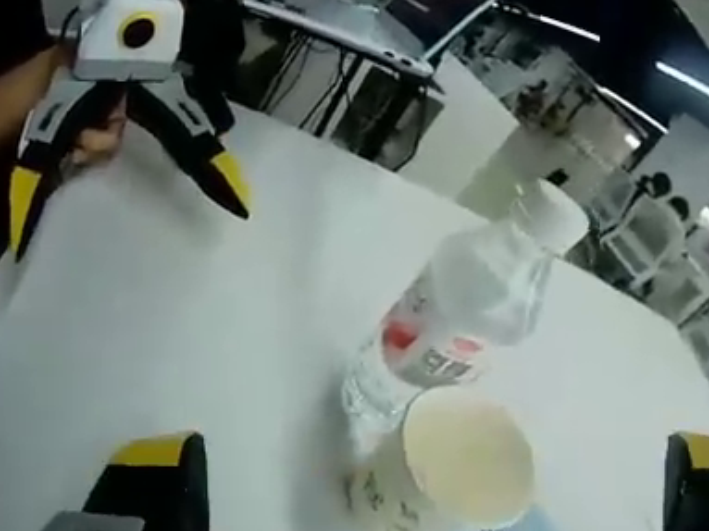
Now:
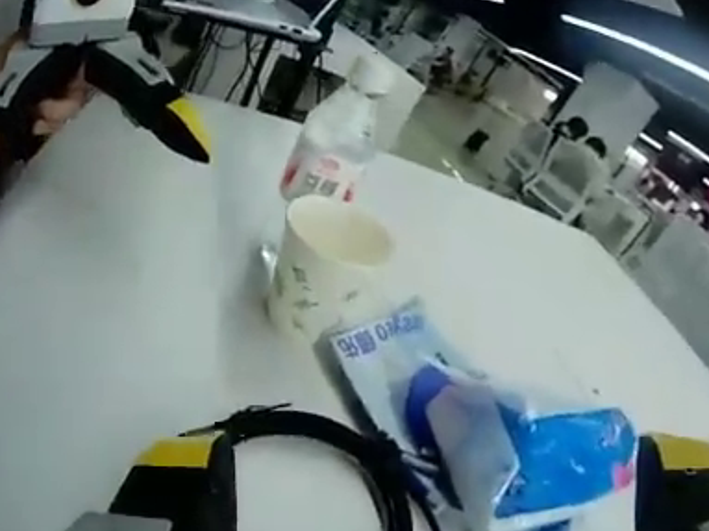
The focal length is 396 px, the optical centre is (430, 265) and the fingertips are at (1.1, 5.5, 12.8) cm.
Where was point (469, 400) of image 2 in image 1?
out of view
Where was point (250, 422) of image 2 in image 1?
out of view
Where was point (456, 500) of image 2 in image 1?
out of view
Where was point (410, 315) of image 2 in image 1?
[521, 517]
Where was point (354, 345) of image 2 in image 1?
out of view
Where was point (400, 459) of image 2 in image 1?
out of view
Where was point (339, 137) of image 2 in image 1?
[485, 311]
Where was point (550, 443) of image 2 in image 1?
out of view
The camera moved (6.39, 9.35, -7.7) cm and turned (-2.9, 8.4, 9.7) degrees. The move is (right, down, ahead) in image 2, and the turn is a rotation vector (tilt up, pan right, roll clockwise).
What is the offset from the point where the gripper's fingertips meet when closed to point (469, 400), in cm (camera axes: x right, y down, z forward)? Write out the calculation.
In image 1: out of view, so can't triangulate
Depth by eye ≈ 22.4 cm
Right of the camera ≈ 2.3 cm
Down from the camera ≈ 8.0 cm
From the fingertips = (right, down, depth) - fingertips = (2.3, 8.0, 22.4) - (1.1, 5.5, 12.8) = (1.2, 2.5, 9.6) cm
Between the fingers? no
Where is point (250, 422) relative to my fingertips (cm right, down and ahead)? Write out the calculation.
In image 1: out of view, so can't triangulate
Depth by eye ≈ 17.9 cm
Right of the camera ≈ -9.4 cm
Down from the camera ≈ 8.2 cm
From the fingertips = (right, down, depth) - fingertips = (-9.4, 8.2, 17.9) - (1.1, 5.5, 12.8) = (-10.5, 2.7, 5.1) cm
Between the fingers? no
